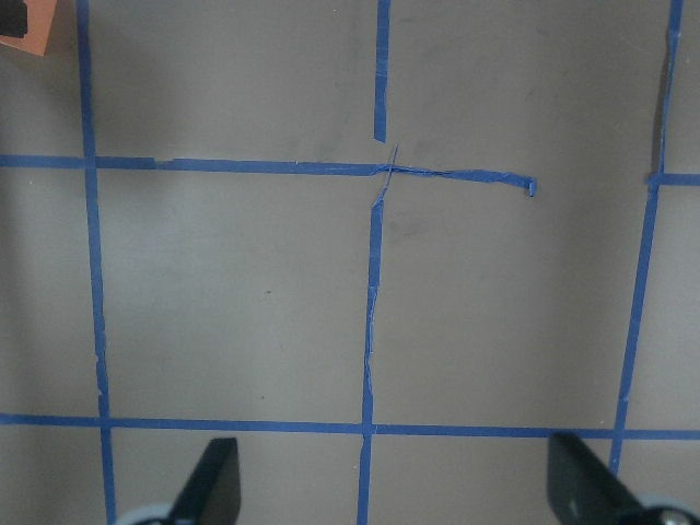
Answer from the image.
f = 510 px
1. fingers to the orange block how far
(1) 17.0in
(2) 27.8in
(1) 17.0in
